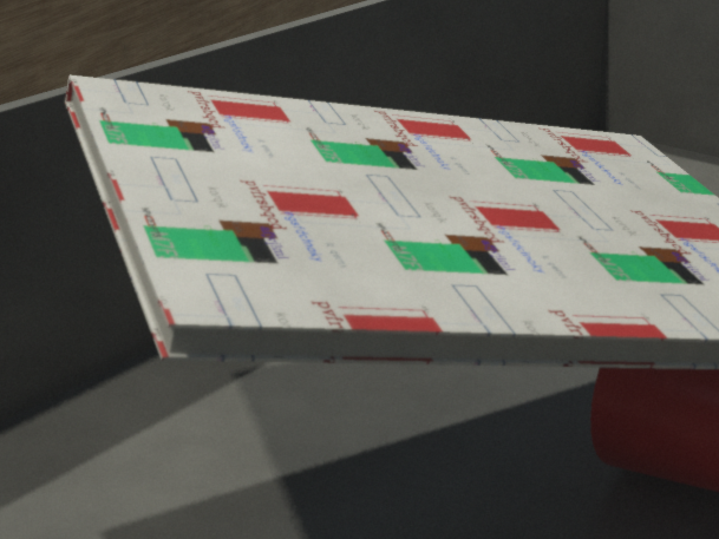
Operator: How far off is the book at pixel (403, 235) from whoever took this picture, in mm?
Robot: 364mm.
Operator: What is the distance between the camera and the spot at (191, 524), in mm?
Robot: 413mm.
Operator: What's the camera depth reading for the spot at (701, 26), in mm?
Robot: 703mm.
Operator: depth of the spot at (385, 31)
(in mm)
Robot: 587mm.
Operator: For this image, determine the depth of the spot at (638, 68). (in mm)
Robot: 738mm.
